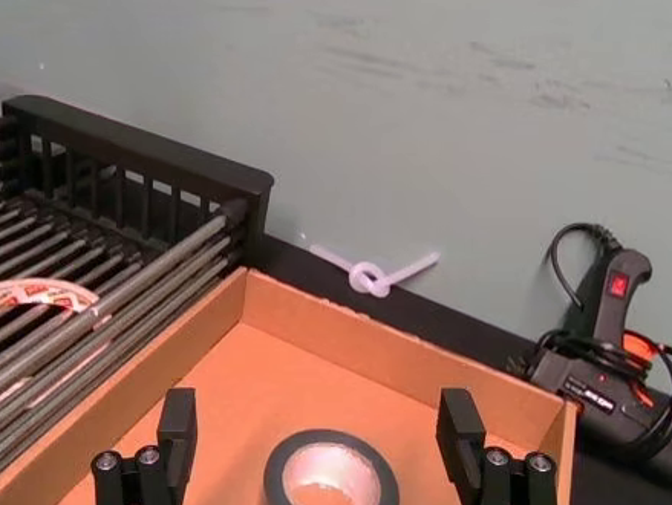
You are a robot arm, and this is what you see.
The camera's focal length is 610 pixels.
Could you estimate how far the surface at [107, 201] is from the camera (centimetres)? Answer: 44.1
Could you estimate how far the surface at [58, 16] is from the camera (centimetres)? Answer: 50.6
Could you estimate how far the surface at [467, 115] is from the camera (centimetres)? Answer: 38.7
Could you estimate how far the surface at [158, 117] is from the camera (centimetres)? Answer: 49.9
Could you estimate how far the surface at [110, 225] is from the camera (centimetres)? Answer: 42.4
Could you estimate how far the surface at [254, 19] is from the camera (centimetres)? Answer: 42.5
